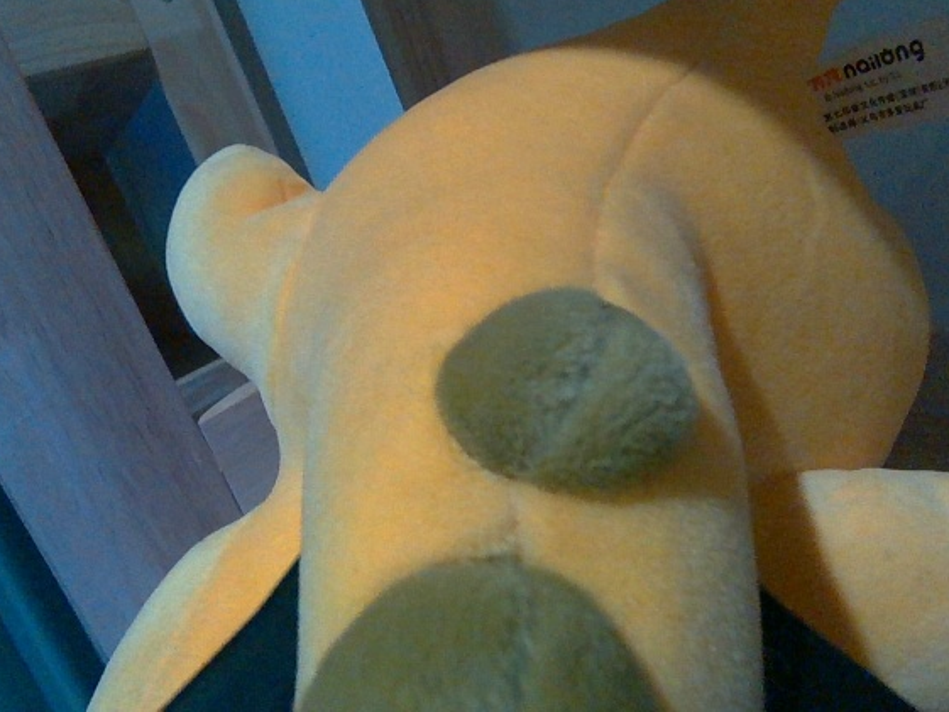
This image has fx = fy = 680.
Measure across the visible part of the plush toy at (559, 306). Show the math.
Real size: about 14.5 cm
Endpoints: (183, 306), (927, 306)
Apparent size = 927 - 183 = 744 px
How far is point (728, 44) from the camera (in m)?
0.12
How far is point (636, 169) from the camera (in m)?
0.09
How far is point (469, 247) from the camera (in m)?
0.07
